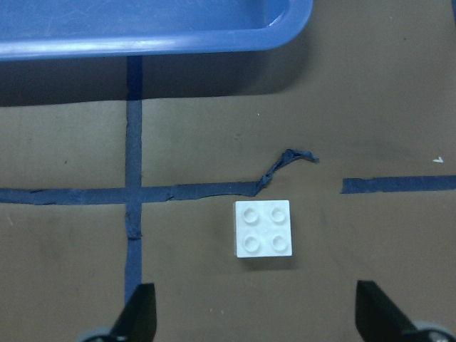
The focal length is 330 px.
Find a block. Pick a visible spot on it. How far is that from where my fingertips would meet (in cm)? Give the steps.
Where the fingertips would meet: pixel (253, 290), depth ≈ 16.0 cm
Block: pixel (261, 221), depth ≈ 19.2 cm
Ahead = object depth - fingertip depth = 19.2 - 16.0 = 3.2 cm
Right of the fingertips ≈ 0.7 cm
Down from the fingertips ≈ -2.9 cm
Straight-line distance = √(ahead² + right² + down²) = √(3.2² + 0.7² + (-2.9)²) = 4.4 cm
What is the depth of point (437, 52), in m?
0.24
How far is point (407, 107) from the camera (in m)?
0.23
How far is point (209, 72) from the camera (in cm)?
22.7
